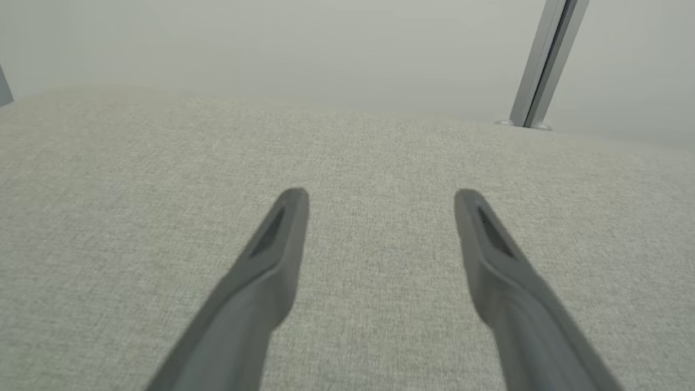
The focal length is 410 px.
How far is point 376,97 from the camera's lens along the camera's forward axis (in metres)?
0.727

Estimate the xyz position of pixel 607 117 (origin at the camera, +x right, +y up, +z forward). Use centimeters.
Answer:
(46.6, 14.0, 68.2)

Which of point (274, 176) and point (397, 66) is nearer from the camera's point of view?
point (274, 176)

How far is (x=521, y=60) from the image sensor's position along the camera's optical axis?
64.7cm

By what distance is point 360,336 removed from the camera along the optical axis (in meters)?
0.202

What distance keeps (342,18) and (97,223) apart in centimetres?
52.1

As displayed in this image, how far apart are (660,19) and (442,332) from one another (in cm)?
67.4

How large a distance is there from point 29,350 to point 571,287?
272 millimetres

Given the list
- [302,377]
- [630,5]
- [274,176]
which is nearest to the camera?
[302,377]

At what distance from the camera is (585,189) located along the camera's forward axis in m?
0.311

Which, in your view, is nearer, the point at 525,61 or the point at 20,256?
the point at 20,256

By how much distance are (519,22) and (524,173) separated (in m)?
0.406

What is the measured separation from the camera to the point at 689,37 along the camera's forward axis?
0.579 meters

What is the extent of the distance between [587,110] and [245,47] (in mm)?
615

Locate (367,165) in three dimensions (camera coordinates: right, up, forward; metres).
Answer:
(0.017, 0.025, 0.326)

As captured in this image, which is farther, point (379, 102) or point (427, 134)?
point (379, 102)

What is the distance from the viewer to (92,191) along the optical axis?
0.288 metres

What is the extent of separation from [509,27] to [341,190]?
0.496m

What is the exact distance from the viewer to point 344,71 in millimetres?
713

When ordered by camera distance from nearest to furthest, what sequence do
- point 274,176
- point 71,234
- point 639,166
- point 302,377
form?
point 302,377
point 71,234
point 274,176
point 639,166

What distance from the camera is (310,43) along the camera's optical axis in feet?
2.283

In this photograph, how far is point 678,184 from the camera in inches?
12.86

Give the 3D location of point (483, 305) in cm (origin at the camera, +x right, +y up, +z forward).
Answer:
(2.8, -2.3, 8.4)
